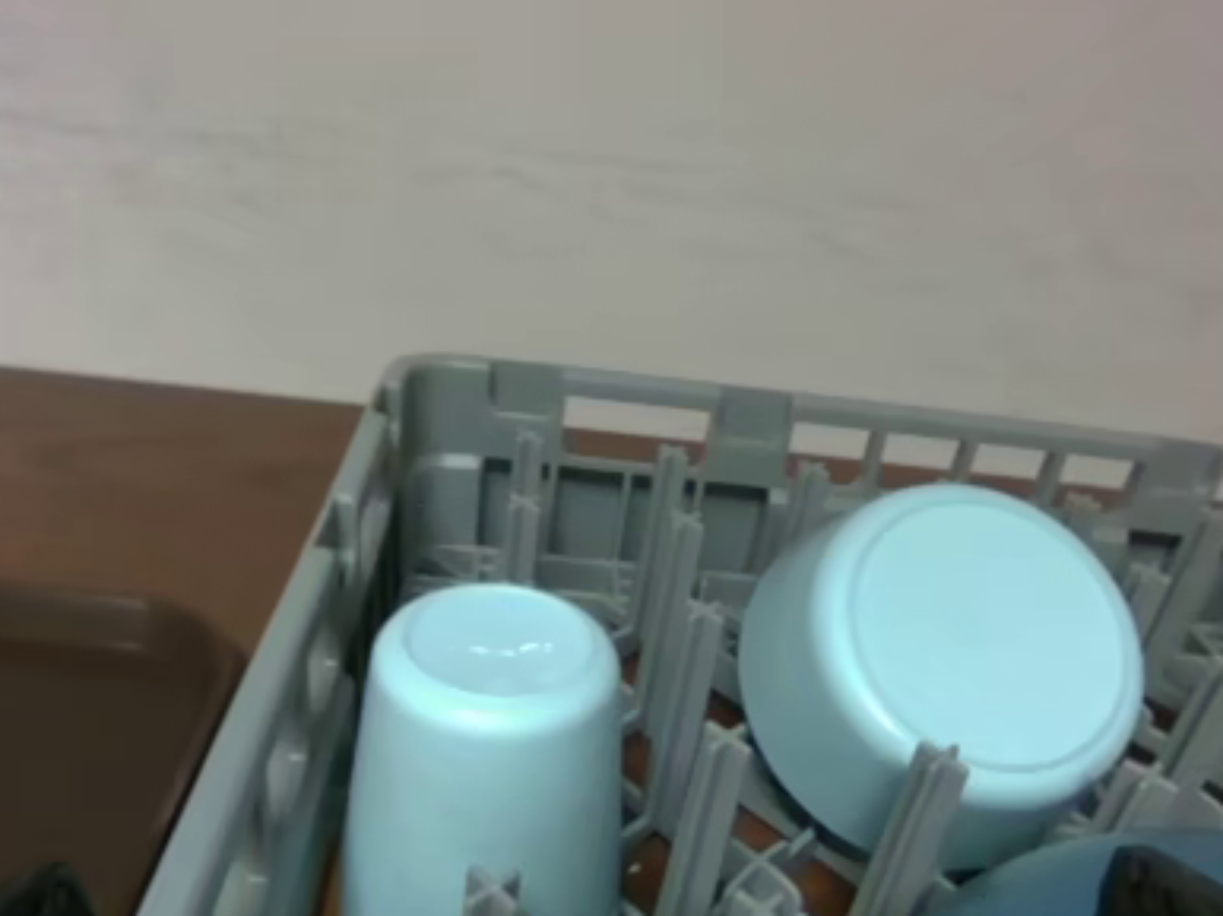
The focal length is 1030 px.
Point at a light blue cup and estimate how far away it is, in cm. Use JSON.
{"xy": [486, 790], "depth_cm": 21.9}
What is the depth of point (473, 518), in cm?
44.3
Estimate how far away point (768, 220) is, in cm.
56.1
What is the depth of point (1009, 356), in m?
0.597
